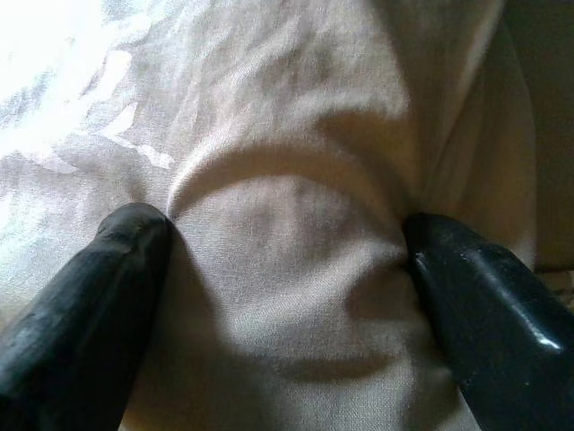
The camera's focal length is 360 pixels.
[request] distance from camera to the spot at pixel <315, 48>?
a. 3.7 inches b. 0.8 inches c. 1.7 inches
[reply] a. 3.7 inches
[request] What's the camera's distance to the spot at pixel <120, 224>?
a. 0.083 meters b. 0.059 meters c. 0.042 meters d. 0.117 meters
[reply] a. 0.083 meters
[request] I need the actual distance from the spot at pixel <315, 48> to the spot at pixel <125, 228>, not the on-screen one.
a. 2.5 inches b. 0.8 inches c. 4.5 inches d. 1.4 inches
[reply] a. 2.5 inches
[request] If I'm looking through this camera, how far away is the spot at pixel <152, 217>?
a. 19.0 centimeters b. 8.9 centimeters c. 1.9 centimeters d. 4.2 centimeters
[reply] b. 8.9 centimeters
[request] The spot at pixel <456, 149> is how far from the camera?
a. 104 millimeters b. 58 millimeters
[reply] a. 104 millimeters
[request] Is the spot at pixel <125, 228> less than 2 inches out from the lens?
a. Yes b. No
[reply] b. No
